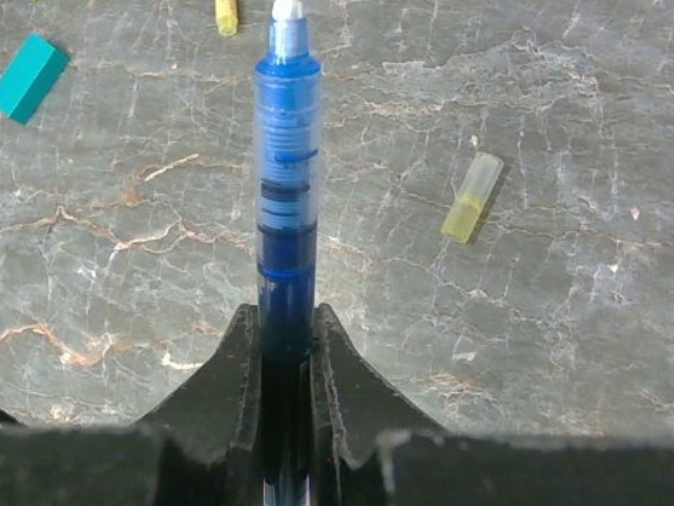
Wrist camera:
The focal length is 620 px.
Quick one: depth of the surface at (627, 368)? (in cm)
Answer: Close to 24.9 cm.
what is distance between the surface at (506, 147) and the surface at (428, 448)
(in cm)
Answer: The distance is about 25.9 cm.
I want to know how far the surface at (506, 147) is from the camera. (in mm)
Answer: Around 278 mm.
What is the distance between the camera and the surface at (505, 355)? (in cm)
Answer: The surface at (505, 355) sits about 26.1 cm away.
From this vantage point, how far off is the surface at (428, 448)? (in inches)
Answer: The surface at (428, 448) sits about 1.4 in away.
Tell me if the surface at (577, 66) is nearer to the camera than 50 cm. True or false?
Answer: True.
